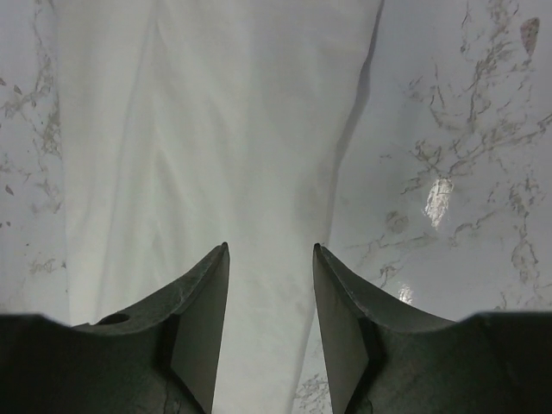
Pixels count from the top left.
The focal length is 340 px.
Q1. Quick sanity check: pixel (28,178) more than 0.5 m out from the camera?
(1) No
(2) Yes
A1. 1

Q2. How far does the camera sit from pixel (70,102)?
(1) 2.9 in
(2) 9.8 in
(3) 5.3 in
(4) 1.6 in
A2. 2

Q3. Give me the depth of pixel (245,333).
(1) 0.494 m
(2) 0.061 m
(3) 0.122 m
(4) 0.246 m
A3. 4

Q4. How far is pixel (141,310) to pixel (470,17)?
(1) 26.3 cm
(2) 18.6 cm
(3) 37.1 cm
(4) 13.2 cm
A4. 2

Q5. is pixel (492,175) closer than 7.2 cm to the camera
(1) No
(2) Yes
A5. 1

